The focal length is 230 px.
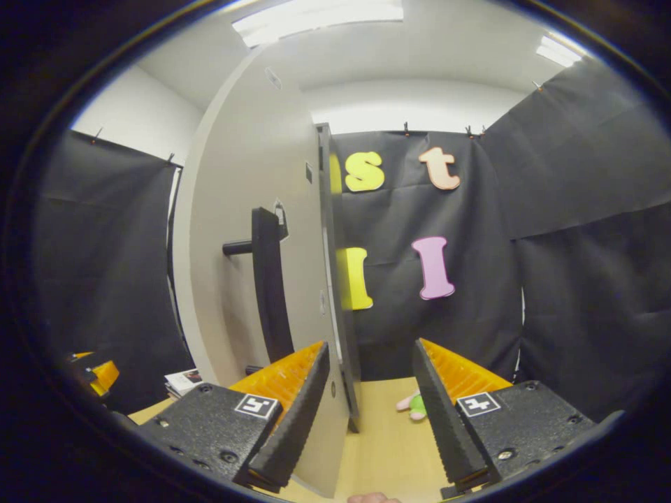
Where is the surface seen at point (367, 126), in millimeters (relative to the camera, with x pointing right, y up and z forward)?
(165, 864, 1160)

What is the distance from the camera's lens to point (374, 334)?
0.952 m

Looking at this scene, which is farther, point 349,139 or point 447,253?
point 349,139

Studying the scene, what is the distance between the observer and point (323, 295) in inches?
16.39

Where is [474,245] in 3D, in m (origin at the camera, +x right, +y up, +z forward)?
(0.618, 0.034, 0.864)

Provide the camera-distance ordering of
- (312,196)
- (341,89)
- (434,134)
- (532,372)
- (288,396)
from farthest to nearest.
1. (341,89)
2. (434,134)
3. (532,372)
4. (312,196)
5. (288,396)

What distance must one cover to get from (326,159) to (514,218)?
0.865 m

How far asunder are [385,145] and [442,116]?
495 mm

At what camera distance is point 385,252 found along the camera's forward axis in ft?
3.280

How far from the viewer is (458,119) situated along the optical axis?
3.303 ft

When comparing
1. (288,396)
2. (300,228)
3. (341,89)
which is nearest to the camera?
(288,396)

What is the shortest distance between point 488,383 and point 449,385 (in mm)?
20

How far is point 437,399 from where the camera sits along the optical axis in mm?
74

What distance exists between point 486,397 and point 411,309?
93.7 cm

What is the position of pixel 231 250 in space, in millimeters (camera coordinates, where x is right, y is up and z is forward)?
(-82, 1, 163)

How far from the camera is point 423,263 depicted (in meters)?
0.915

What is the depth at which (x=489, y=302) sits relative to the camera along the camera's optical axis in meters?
0.814

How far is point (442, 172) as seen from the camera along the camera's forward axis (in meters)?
0.946

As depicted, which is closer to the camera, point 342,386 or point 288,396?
point 288,396

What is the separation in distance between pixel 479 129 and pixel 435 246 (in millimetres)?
924

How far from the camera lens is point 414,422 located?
47.7cm

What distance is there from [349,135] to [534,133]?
3.169 feet

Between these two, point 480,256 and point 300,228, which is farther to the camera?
point 480,256
